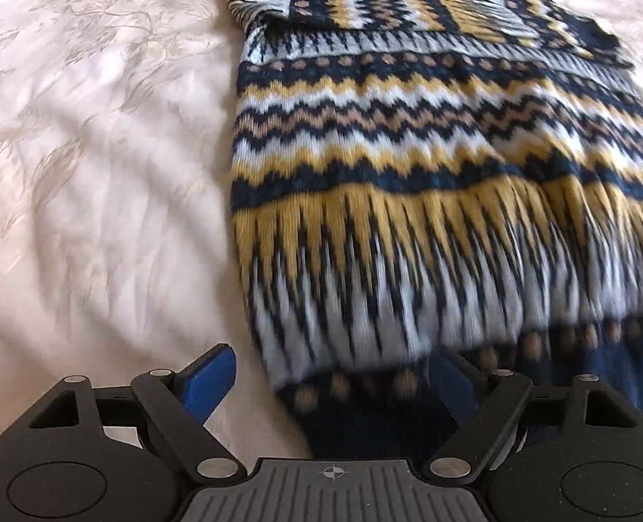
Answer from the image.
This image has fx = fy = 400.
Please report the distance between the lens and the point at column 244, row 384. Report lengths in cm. 16.5 centimetres
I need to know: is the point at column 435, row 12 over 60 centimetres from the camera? nope
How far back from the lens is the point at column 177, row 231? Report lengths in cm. 17.7 centimetres
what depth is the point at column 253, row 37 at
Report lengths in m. 0.259 metres
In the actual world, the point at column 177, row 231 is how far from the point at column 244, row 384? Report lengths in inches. 3.0 inches
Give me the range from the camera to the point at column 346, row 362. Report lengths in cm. 16.5 centimetres
